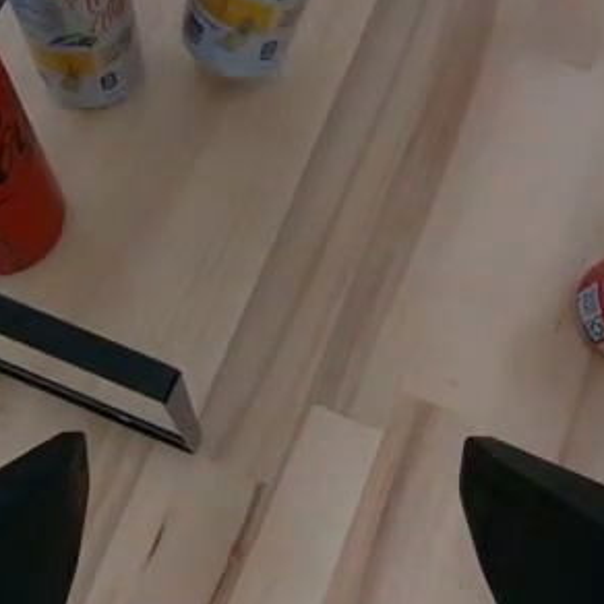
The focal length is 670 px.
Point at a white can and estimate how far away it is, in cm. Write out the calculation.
Pixel: (243, 9)
Endpoints: (185, 27), (294, 27)
Span in pixels = 294 - 185 = 109 px
True span: about 5.3 cm
Distance = focal length * true span / span in pixels = 670 * 5.3 / 109 = 32.6 cm
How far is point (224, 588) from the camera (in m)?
0.35
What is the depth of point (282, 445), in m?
0.36
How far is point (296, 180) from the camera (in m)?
0.35
